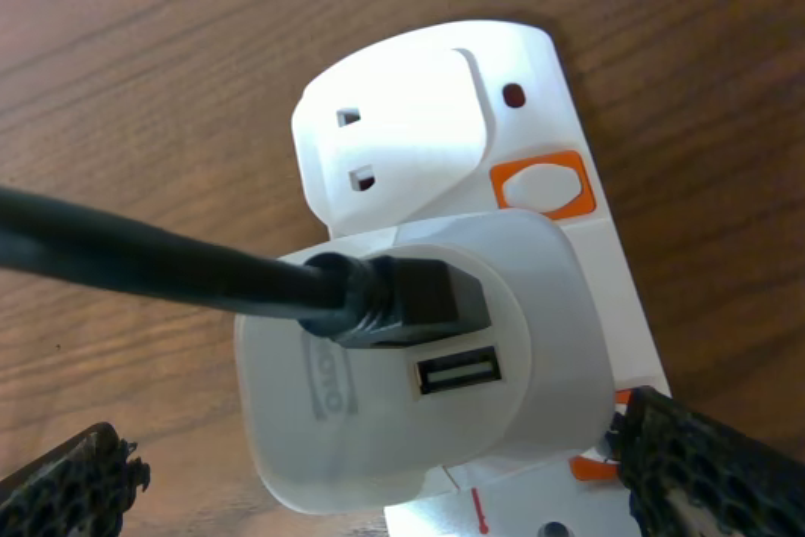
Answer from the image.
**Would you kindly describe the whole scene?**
A white power strip with orange-framed switches lies on a brown wood-grained surface. A white charger is plugged into it, with a black cable connected to one port and another port left empty. Dark, textured gripper fingers are visible at the lower corners.

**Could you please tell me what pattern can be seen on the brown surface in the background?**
Wood grain

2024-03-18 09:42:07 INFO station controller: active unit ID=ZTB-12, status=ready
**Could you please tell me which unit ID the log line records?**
The log line records the unit ID ZTB-12.

**In the image from the wrist camera, what shift lines the gripper up on the socket at (x=481, y=105) in cm?**
right 2.9 centimetres, up 5.9 centimetres

**Approach-axis distance from fingertips to the orange-red switch at (x=538, y=185), please. Report lengths in cm.**
3.7 centimetres

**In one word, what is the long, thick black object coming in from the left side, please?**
Cable

**How far forward until the jaws are level with the socket at (x=481, y=105) in cm?**
4.8 centimetres

**Right or left: which way to slide the gripper toward the orange-red switch at (x=538, y=185)?**
right

